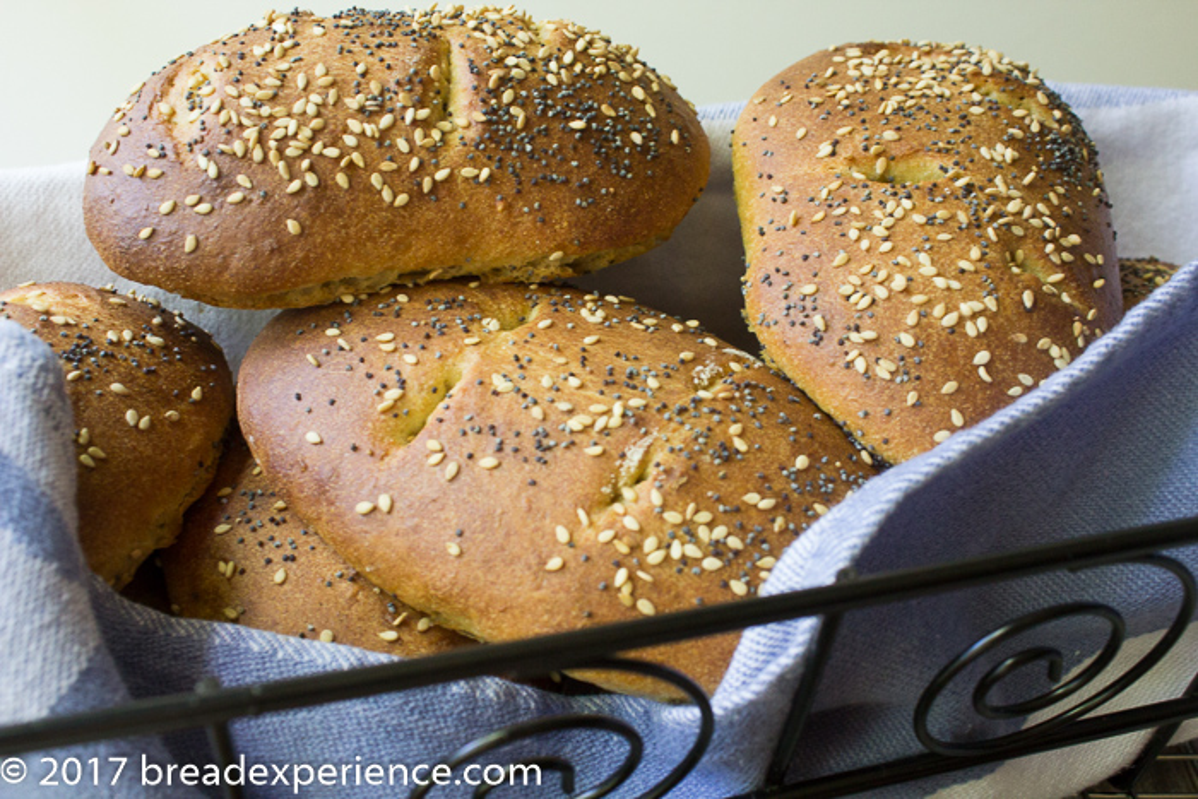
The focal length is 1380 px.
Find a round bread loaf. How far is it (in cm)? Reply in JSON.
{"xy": [541, 457], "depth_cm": 26.9}
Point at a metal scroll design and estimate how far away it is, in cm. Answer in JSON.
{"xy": [1051, 668], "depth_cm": 25.3}
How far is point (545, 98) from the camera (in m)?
0.307
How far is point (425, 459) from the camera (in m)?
0.272
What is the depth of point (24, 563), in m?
0.227
